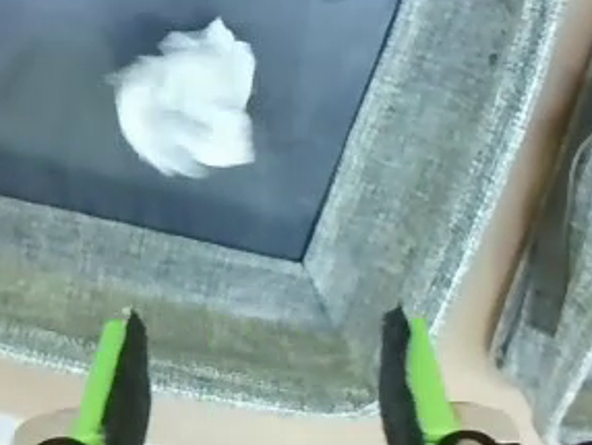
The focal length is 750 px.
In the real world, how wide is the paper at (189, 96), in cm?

5.8 cm.

